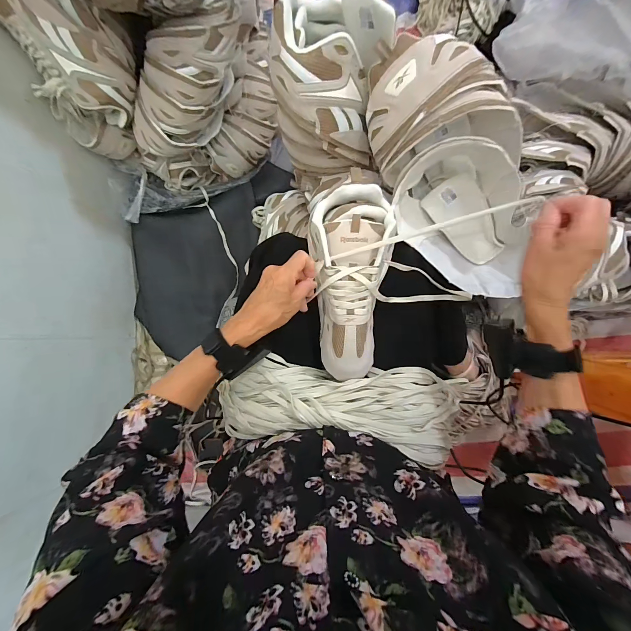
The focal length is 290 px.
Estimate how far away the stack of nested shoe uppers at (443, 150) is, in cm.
41.5
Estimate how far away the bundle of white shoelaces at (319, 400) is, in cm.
43.3
